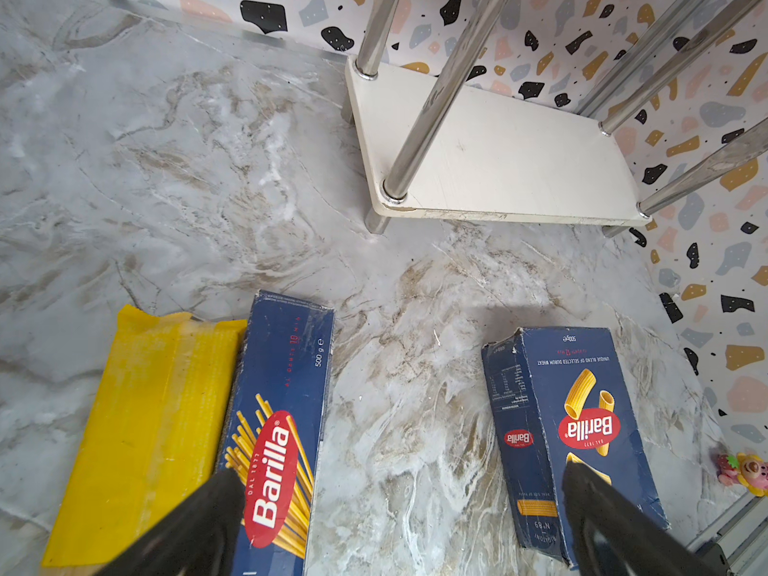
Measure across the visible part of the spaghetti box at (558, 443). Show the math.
Physical size ≈ 15.3 cm
Edge pixels: (502, 461), (635, 420)
Size in the image = √((635 − 502)² + (461 − 420)²) = 139 px
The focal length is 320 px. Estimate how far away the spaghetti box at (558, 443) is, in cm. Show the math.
Distance from the camera = focal length × physical size / size in the image = 320 × 15.3 / 139 = 35.2 cm
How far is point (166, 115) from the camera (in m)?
0.334
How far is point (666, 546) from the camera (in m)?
0.063
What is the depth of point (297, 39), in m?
0.460
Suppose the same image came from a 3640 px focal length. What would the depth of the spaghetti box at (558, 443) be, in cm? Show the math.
Distance from the camera = focal length × physical size / size in the image = 3640 × 15.3 / 139 = 400.7 cm
